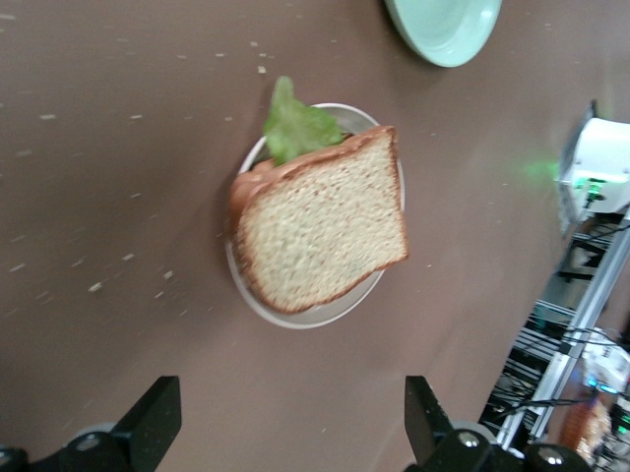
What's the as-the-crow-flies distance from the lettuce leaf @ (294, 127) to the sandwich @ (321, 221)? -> ~76 millimeters
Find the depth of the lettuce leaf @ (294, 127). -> ~295 millimeters
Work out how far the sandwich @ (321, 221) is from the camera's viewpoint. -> ~290 millimeters
